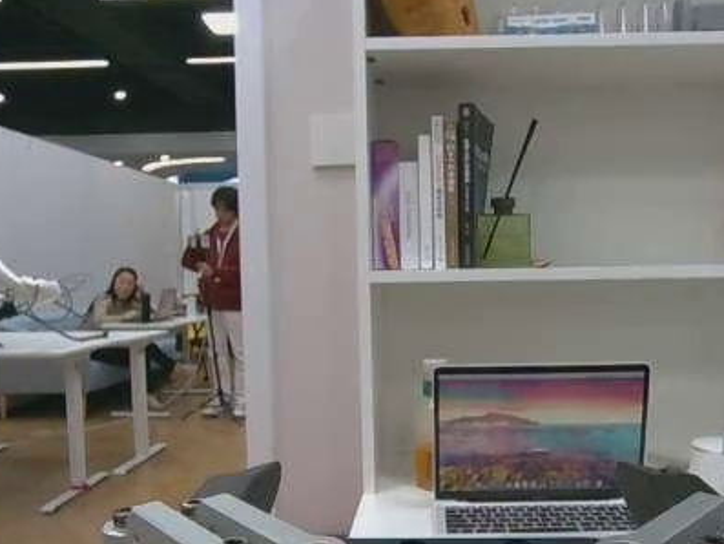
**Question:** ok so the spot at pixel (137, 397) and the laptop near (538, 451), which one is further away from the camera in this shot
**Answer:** spot at pixel (137, 397)

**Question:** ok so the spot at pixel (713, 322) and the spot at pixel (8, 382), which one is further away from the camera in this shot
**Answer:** spot at pixel (8, 382)

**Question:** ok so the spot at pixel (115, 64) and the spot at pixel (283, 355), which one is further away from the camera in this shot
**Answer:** spot at pixel (115, 64)

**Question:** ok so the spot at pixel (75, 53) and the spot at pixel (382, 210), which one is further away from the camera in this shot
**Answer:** spot at pixel (75, 53)

